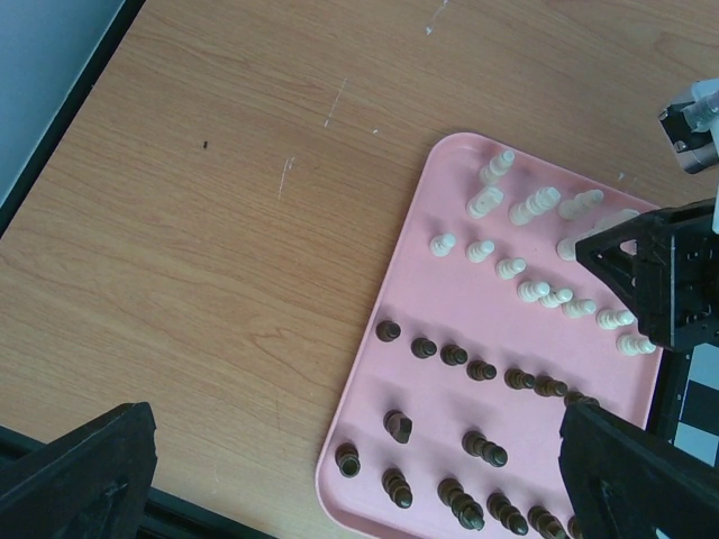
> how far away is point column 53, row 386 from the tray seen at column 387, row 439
23.5 cm
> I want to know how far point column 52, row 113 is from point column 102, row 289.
14.9 cm
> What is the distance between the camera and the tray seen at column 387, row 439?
31.4 cm
